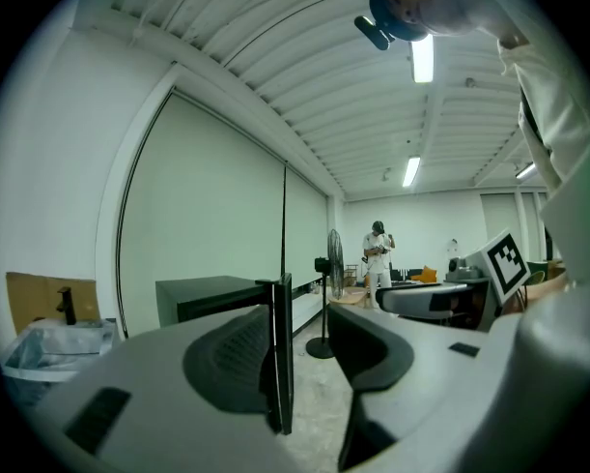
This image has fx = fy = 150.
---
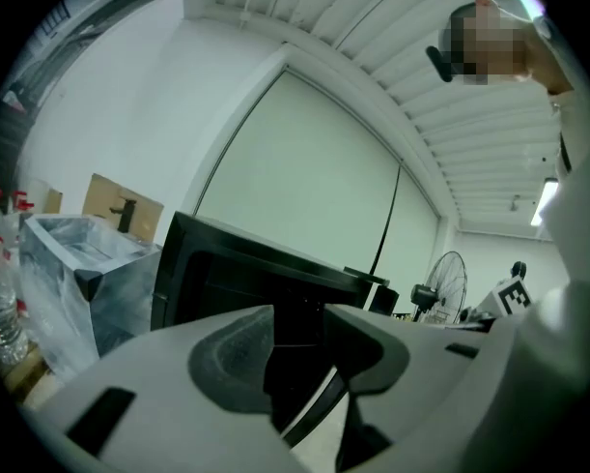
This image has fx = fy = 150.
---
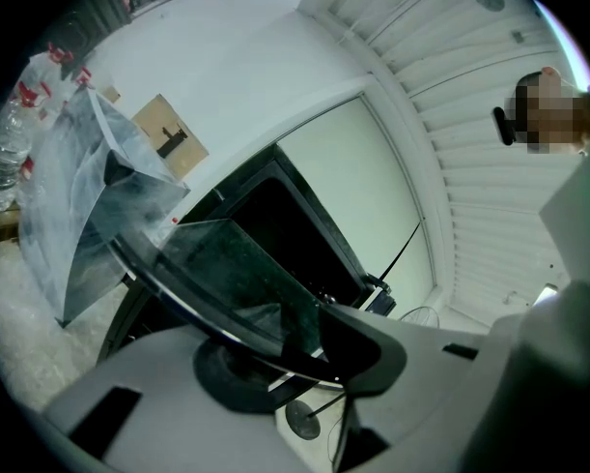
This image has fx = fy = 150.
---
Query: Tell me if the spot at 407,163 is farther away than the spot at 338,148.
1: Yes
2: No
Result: 1
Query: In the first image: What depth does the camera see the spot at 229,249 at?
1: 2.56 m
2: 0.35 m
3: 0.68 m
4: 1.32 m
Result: 4
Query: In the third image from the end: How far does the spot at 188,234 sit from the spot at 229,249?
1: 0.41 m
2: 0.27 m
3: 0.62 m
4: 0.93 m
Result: 1
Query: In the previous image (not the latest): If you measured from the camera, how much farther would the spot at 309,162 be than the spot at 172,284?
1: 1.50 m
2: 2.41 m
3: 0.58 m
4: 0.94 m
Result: 4
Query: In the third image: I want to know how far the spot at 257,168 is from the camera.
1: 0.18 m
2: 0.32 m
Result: 1
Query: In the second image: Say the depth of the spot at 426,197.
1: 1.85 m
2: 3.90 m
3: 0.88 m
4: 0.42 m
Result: 1
